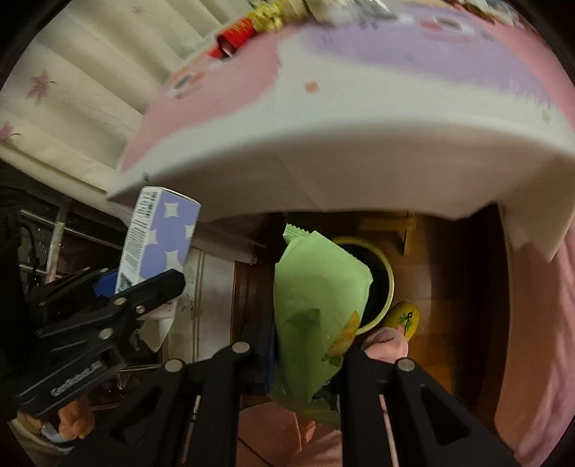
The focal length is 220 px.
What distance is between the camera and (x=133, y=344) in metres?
0.079

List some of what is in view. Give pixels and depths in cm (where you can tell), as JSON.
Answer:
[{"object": "yellow-rimmed trash bin", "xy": [377, 272]}, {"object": "yellow slipper", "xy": [404, 317]}, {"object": "green snack bag", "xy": [316, 308], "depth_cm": 8.8}]

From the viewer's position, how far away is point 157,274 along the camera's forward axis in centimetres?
11.4

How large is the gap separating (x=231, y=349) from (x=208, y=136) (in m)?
0.187

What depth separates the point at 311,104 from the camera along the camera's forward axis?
0.143 metres

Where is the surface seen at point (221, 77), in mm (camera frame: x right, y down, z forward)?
(-87, -222, 217)

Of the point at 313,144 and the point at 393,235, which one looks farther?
the point at 393,235

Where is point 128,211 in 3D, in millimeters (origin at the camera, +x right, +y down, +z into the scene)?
(-279, -62, 308)

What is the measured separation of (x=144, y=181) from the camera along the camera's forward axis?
8.62 inches

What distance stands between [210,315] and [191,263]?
0.624 feet

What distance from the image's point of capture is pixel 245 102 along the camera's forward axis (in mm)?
175

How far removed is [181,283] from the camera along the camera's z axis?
0.409 feet

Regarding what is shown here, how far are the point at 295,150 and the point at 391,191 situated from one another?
0.334 ft

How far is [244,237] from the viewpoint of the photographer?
734 mm

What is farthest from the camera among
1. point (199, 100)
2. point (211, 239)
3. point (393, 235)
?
point (393, 235)

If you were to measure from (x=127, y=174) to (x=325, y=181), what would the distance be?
0.928 ft

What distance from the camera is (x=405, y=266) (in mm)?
661

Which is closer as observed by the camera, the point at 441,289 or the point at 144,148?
the point at 144,148
